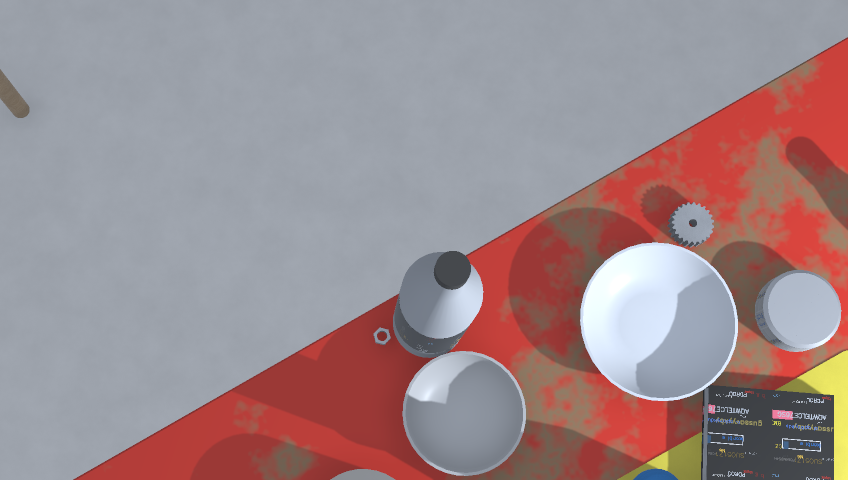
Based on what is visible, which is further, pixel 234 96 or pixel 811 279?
pixel 234 96

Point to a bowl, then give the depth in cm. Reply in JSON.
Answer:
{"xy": [464, 413], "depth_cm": 130.1}

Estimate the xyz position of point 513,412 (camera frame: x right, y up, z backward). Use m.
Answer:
(0.093, -0.179, -1.289)

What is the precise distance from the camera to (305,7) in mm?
2094

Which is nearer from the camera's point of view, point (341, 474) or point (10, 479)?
point (341, 474)

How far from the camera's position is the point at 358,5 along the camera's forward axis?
2.101 meters

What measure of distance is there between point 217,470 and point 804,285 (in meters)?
0.647

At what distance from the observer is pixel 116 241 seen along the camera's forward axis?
1.988 meters

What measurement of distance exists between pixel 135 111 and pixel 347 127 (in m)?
0.348

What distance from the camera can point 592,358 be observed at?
1289 millimetres

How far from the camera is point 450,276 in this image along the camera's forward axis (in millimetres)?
1029

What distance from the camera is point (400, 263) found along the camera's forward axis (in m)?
2.011

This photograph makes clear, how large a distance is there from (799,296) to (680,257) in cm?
13.2

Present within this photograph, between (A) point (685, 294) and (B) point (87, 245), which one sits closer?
(A) point (685, 294)

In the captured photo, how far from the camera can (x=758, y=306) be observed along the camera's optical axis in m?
1.334

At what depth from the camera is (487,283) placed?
1.337 meters

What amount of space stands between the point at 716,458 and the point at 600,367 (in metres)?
0.153

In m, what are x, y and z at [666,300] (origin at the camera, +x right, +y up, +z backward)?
(0.262, -0.065, -1.341)
